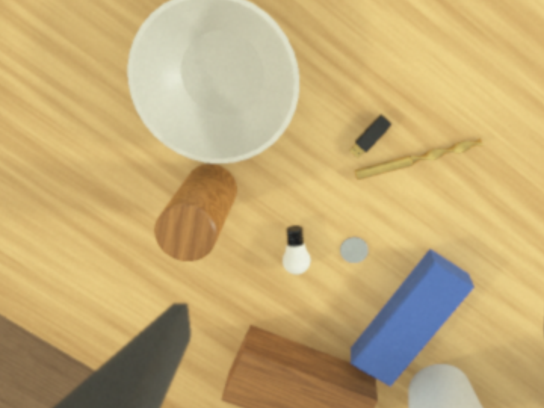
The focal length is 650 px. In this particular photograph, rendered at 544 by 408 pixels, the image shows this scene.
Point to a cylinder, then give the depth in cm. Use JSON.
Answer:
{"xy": [197, 213], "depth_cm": 37.3}

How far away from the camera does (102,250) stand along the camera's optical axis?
480 millimetres

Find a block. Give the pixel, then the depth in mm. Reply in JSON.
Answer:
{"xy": [411, 318], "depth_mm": 450}

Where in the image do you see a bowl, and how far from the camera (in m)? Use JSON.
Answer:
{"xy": [213, 77], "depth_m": 0.426}

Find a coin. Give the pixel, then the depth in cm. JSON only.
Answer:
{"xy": [354, 250], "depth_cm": 46.0}

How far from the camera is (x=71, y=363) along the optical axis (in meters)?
1.30

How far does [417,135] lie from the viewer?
0.43m

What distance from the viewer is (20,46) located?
1.429 feet

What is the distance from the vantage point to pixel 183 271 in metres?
0.48

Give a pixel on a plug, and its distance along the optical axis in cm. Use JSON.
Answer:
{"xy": [370, 135], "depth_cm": 42.4}

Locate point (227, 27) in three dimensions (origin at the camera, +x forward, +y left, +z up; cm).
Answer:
(41.3, 2.7, 11.0)

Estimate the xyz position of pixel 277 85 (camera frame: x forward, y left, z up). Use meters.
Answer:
(0.416, -0.004, 0.076)

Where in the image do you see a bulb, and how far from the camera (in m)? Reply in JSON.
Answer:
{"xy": [295, 251], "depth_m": 0.449}

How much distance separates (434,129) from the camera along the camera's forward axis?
427 mm

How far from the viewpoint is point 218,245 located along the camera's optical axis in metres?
0.47

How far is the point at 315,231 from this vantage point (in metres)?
0.46
